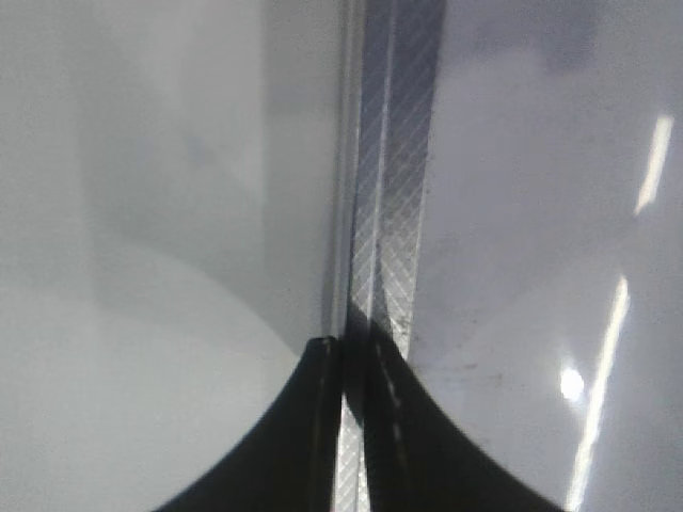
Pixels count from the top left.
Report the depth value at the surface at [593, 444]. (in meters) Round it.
0.15m
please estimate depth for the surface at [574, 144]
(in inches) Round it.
5in
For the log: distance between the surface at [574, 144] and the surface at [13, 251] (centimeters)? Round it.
12cm
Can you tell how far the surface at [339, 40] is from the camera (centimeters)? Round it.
10cm
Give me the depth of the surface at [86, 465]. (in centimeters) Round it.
13cm
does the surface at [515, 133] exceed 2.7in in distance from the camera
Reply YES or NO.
YES
